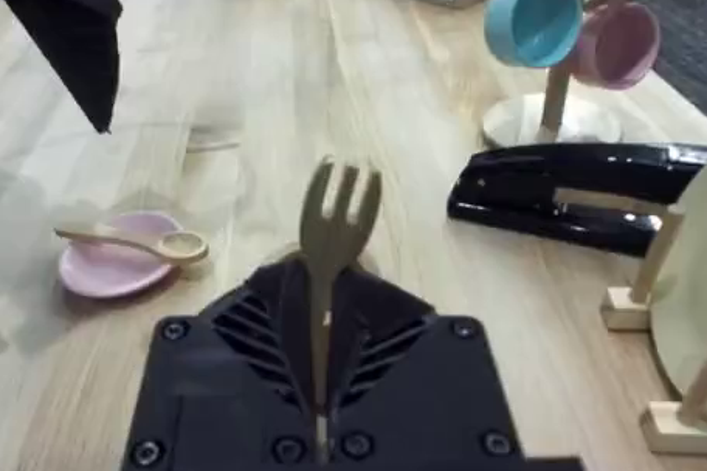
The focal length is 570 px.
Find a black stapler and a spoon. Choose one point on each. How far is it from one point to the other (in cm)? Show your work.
Black stapler: pixel (583, 194), depth ≈ 32.4 cm
Spoon: pixel (180, 248), depth ≈ 34.7 cm
Offset in the image plane ≈ 23.8 cm
Depth offset = 34.7 − 32.4 = 2.3 cm
Distance = √(offset in the image plane² + depth offset²) = √(23.8² + 2.3²) = 23.9 cm
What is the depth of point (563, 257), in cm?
33.3
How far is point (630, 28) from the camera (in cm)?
37.8
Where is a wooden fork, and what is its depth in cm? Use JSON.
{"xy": [335, 231], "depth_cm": 18.8}
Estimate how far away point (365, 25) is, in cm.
63.6
